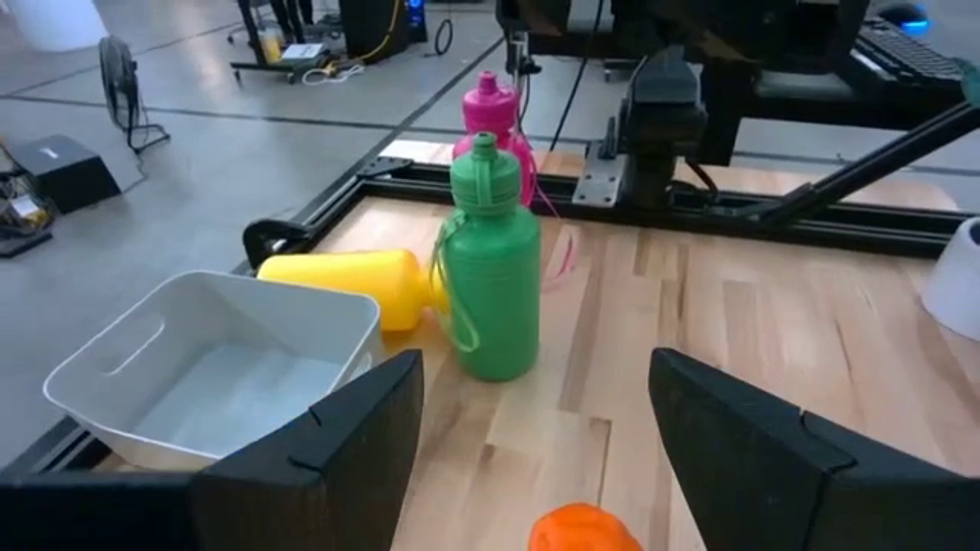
Question: What's nearer the fingertips, the yellow bottle at (383, 274) or the white rectangular plastic bin at (233, 349)? Tell me briefly.
Answer: closer: the yellow bottle

